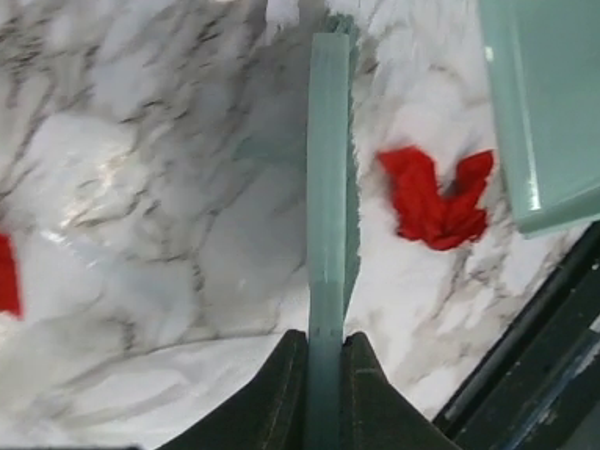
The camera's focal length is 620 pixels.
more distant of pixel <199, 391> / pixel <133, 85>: Pixel <199, 391>.
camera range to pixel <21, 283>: 222 millimeters.
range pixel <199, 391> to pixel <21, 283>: 89 millimeters.
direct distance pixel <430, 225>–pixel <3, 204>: 181 millimeters.
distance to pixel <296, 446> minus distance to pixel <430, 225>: -217 millimeters.
